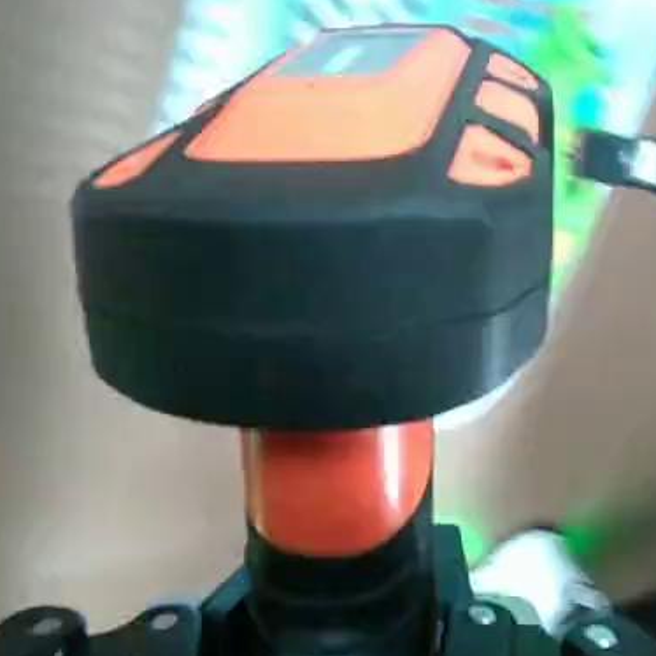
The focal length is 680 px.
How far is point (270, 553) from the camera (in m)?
0.112
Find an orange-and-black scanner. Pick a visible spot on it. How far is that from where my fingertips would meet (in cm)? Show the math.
Where the fingertips would meet: pixel (365, 560), depth ≈ 15.6 cm
Orange-and-black scanner: pixel (314, 263), depth ≈ 7.6 cm
Ahead = object depth − fingertip depth = 7.6 − 15.6 = -8.0 cm
Right of the fingertips ≈ -0.1 cm
Down from the fingertips ≈ -5.9 cm
Total distance = √(ahead² + right² + down²) = √((-8.0)² + (-0.1)² + (-5.9)²) = 9.9 cm
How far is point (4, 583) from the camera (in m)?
0.545
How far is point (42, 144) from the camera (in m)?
0.411
